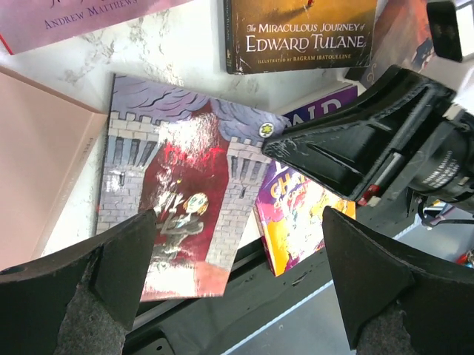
To crop away whatever lies beyond the brick-patterned book seen at (185,158), on the side opposite the brown Edward Tulane book seen at (275,35), which edge of the image would you trim, left or right? Left.
To bring the purple-covered book seen at (35,24) toward the brown Edward Tulane book seen at (275,35), should the gripper drag it rightward in the image? Yes.
With scissors working down from the picture's top, which of the Roald Dahl book seen at (290,205) or the brown Edward Tulane book seen at (275,35) do they reach first? The brown Edward Tulane book.
Sorting items by how far they are from the camera, closest first, does the purple-covered book seen at (35,24) come after the brick-patterned book seen at (185,158)? No.
Which statement about distance from the camera is false: the brick-patterned book seen at (185,158) is nearer or the purple-covered book seen at (35,24) is nearer? The brick-patterned book is nearer.
In a pixel editor, which arrow, right or left, would you hold to drag a marker placed on the Roald Dahl book seen at (290,205) over to the brick-patterned book seen at (185,158)? Left.
